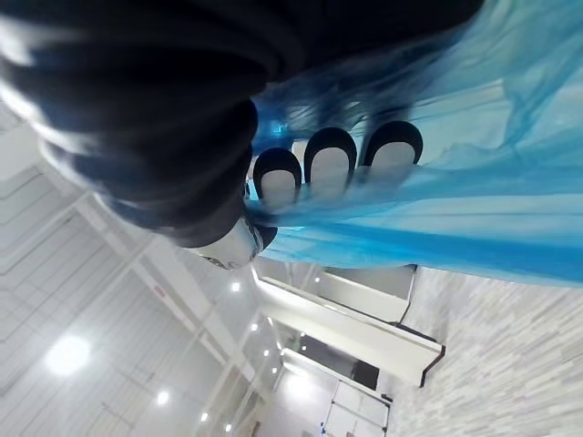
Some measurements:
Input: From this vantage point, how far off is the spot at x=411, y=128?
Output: around 9.3 cm
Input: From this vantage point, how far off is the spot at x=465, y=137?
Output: around 11.0 cm
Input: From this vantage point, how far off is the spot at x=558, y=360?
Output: around 123.8 cm
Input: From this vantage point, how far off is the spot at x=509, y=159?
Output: around 10.5 cm
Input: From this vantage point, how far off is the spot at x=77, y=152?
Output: around 4.8 cm
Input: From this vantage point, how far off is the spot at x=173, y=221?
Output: around 7.0 cm
